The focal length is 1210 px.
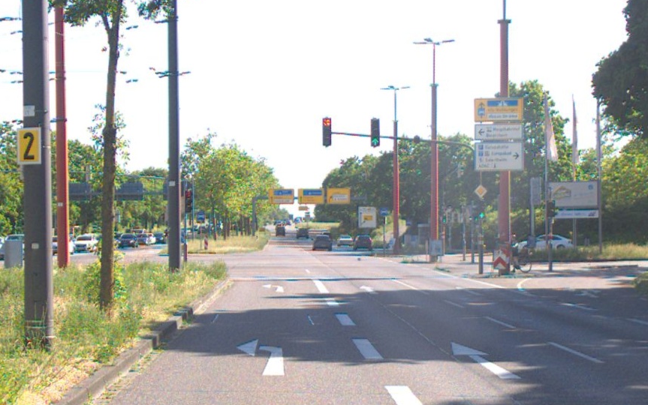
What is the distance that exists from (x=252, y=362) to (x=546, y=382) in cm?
374

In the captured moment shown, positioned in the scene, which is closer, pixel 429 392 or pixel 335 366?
pixel 429 392

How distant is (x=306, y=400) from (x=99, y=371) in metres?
2.34

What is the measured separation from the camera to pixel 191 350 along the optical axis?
16.5 meters

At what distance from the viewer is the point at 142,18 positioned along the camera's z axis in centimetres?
2062

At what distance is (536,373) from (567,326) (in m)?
8.15

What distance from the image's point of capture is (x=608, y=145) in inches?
3170

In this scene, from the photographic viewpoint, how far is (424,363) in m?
15.5

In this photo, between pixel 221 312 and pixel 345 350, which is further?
pixel 221 312

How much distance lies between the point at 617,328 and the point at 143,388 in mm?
12301

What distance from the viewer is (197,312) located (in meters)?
24.3

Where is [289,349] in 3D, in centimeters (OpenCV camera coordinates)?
(-50, 199, 1723)

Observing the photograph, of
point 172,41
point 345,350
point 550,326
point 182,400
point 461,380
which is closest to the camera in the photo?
point 182,400

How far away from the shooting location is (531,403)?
38.8 feet

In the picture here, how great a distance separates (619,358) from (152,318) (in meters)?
7.59

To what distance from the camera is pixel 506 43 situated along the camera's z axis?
167 feet

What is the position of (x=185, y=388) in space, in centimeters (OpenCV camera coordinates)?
(-144, 183, 1248)

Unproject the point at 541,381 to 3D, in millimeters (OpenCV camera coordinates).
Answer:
(2436, 1916, 13624)

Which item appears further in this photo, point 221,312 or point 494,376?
point 221,312

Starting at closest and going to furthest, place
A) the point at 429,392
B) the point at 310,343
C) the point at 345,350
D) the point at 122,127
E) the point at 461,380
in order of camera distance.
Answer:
1. the point at 429,392
2. the point at 461,380
3. the point at 345,350
4. the point at 310,343
5. the point at 122,127

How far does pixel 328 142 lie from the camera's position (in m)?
50.6

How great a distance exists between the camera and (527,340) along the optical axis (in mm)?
19016

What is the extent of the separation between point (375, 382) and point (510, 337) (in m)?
7.08
